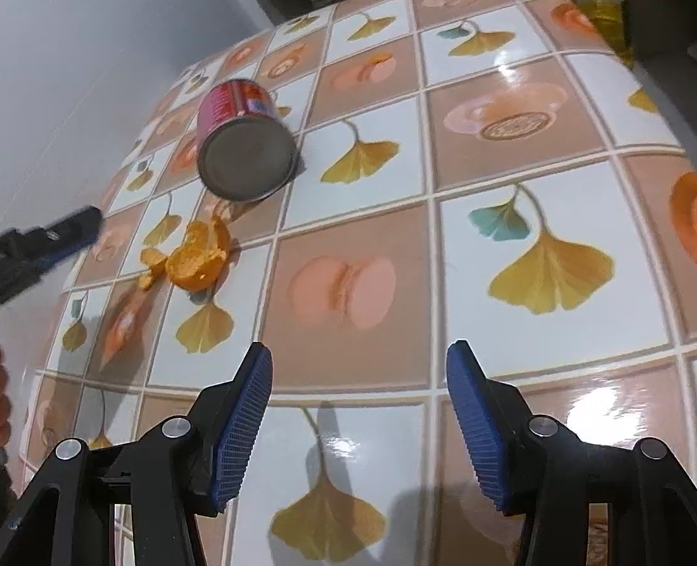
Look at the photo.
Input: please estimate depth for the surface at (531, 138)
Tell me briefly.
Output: 17.7 centimeters from the camera.
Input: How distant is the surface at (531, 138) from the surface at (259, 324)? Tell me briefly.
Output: 17.6 centimeters
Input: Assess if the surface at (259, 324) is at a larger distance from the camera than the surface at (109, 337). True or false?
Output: false
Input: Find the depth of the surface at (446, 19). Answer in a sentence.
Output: The camera is 27.4 centimeters from the surface at (446, 19).
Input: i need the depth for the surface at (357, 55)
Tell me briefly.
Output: Approximately 30.8 centimeters.
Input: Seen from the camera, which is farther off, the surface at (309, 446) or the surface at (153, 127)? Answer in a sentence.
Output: I think the surface at (153, 127).
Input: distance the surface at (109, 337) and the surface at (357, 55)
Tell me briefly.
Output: approx 32.7 centimeters
